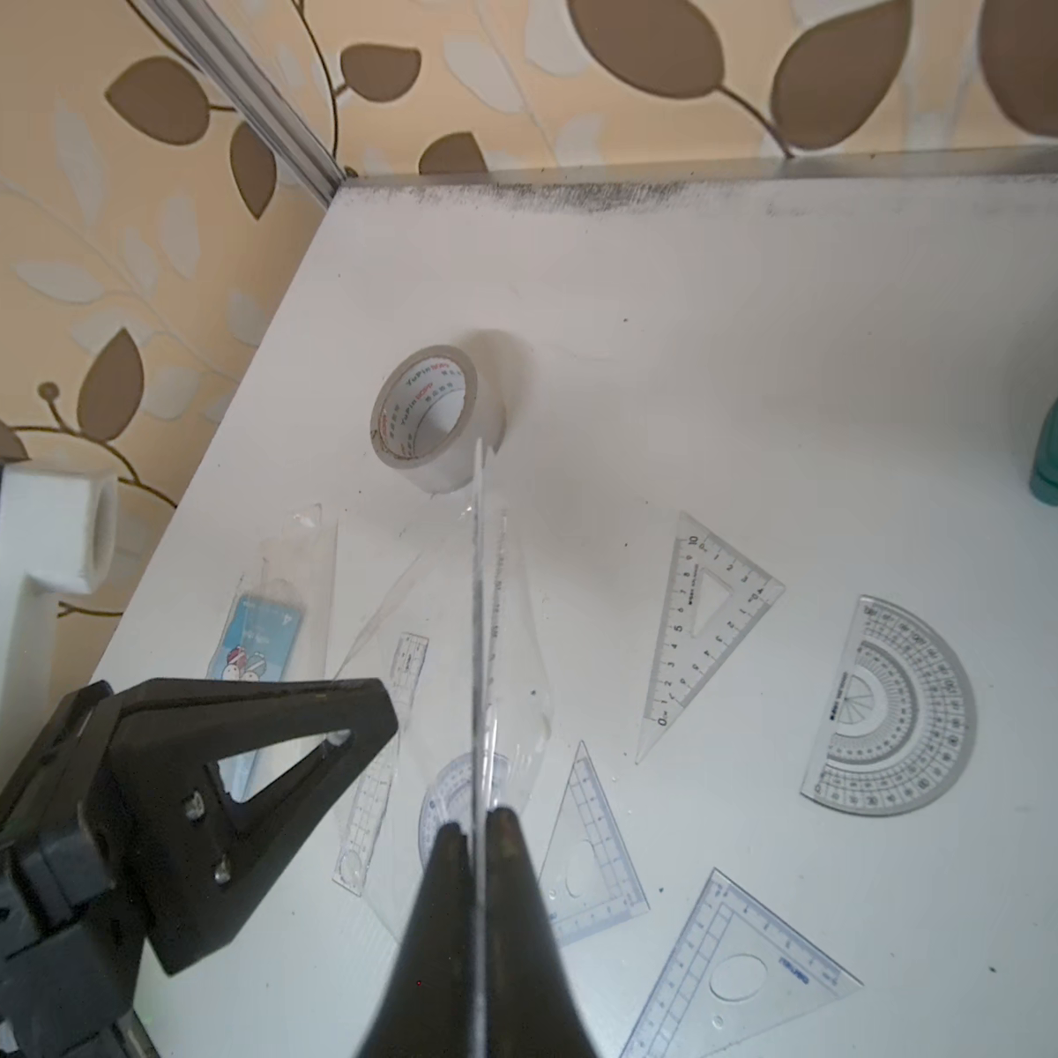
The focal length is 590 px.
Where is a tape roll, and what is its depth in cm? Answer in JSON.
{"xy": [412, 409], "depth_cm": 48.5}
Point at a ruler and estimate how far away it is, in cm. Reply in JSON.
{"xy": [741, 979], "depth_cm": 27.9}
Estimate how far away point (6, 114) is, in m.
0.511
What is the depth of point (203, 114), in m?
0.627
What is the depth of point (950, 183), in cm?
34.6
